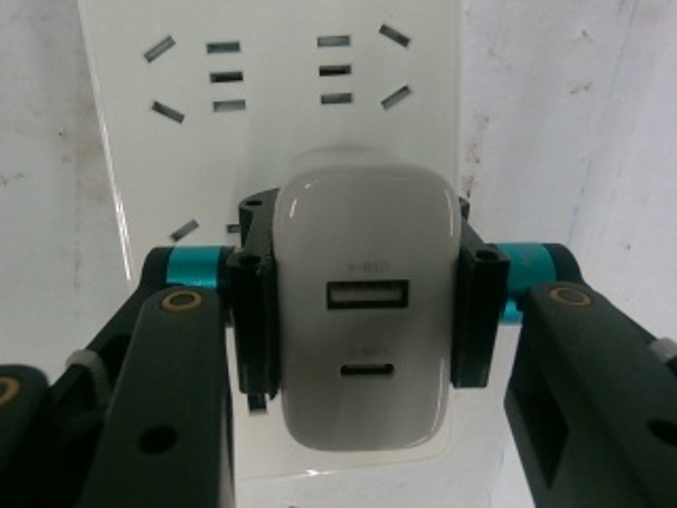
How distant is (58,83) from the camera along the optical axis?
0.412 ft

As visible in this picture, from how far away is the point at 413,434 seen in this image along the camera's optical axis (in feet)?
0.30

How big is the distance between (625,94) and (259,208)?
12.6 centimetres

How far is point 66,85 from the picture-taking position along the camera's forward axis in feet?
0.41

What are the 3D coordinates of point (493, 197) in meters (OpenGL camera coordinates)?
(0.050, 0.018, -0.151)

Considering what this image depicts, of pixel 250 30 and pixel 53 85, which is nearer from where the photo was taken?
pixel 250 30

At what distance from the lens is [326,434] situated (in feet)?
0.29

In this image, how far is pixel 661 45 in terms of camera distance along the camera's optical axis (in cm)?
14.6

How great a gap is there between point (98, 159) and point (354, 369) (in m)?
0.10

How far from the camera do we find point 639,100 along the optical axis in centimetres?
15.0

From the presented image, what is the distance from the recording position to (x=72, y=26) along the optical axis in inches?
4.82

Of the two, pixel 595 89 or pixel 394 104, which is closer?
pixel 394 104

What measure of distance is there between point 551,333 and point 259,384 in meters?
0.05

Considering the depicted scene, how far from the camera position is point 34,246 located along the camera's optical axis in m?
0.14

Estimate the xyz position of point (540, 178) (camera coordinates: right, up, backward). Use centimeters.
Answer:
(6.5, 2.4, -15.2)

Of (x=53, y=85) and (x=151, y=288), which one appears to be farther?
(x=53, y=85)

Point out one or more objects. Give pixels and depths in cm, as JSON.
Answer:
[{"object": "white USB charger", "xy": [362, 318], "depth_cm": 8.3}, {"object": "white power strip", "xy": [267, 96], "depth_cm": 10.6}]

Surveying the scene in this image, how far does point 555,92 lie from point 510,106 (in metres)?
0.01
